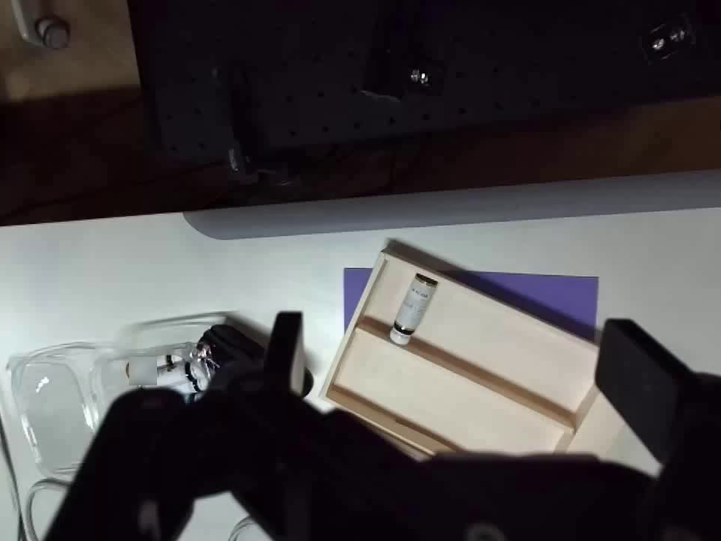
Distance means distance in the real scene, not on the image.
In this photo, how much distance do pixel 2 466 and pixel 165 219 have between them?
1.446 ft

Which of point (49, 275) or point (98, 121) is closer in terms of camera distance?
point (49, 275)

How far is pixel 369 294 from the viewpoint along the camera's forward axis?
1.913ft

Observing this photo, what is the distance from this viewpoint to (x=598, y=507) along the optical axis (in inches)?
3.39

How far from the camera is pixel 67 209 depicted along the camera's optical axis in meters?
1.55

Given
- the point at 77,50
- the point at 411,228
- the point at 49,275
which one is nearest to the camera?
the point at 411,228

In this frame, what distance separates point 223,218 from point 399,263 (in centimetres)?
20.7

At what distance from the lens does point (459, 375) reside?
58.0 cm

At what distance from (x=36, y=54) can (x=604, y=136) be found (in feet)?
4.84

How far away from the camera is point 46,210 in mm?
1564

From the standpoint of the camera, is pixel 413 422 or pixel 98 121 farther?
pixel 98 121

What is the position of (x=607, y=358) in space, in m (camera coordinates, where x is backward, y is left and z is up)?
(-0.157, -0.070, -0.025)

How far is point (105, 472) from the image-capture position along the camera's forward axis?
0.09 m

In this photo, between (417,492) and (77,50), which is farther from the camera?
(77,50)

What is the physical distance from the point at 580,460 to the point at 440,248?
1.571 ft

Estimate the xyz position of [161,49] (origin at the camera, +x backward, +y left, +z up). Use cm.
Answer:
(-57.7, 20.9, 23.2)

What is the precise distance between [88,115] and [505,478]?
5.452ft

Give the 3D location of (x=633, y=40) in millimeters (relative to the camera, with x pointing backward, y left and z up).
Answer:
(-491, -240, 202)

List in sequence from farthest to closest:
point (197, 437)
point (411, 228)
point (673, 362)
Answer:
point (411, 228) > point (673, 362) > point (197, 437)

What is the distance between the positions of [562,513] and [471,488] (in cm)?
1.5

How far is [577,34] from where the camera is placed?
1.633 ft

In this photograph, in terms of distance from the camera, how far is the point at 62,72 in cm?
148.4

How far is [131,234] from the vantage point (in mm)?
641
